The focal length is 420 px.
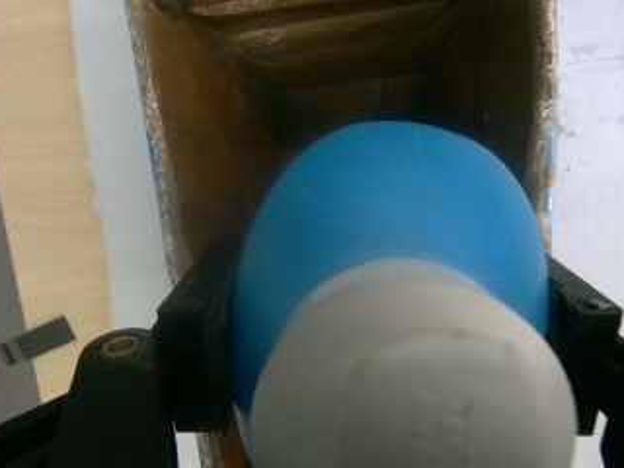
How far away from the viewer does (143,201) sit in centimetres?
29.4

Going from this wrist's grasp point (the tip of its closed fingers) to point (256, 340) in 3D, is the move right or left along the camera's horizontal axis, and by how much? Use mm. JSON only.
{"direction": "left", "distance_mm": 23}

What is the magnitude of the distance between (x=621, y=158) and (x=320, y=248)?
0.269 meters

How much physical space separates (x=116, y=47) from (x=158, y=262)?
146 mm

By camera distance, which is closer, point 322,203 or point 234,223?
point 322,203

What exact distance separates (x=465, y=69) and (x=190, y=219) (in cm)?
11.6

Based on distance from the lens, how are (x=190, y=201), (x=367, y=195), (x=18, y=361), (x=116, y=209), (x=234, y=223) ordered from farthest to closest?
(x=18, y=361) > (x=116, y=209) > (x=234, y=223) > (x=190, y=201) > (x=367, y=195)

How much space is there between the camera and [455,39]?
0.554 feet

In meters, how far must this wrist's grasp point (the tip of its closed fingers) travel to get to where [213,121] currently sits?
0.076

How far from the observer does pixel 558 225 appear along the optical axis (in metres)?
0.264

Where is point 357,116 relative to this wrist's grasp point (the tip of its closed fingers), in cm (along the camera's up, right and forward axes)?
(8.1, 1.5, 15.0)

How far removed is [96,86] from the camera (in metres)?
0.289

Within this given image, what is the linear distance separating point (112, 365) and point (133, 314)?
0.263m

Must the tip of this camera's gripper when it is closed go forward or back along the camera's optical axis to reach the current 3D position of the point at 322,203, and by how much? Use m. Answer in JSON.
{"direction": "back", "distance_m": 0.037}

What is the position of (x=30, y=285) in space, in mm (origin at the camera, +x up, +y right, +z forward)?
(-39, -213, 326)

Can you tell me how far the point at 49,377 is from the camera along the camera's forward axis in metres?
0.335

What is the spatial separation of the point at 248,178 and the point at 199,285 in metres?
0.109

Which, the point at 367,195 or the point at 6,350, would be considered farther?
the point at 6,350

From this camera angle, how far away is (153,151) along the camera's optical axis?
0.374 ft

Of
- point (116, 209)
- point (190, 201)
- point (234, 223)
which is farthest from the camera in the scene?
point (116, 209)

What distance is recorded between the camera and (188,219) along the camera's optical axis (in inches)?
4.84

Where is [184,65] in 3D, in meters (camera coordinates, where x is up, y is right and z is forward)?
(0.052, -0.039, 0.130)

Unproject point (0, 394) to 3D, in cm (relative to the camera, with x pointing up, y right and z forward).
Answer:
(-40.3, -77.7, 107.6)

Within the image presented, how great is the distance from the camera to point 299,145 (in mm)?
269

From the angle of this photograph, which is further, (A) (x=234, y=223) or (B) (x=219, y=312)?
(A) (x=234, y=223)

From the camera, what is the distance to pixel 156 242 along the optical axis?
0.973 ft

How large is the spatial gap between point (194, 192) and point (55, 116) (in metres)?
0.238
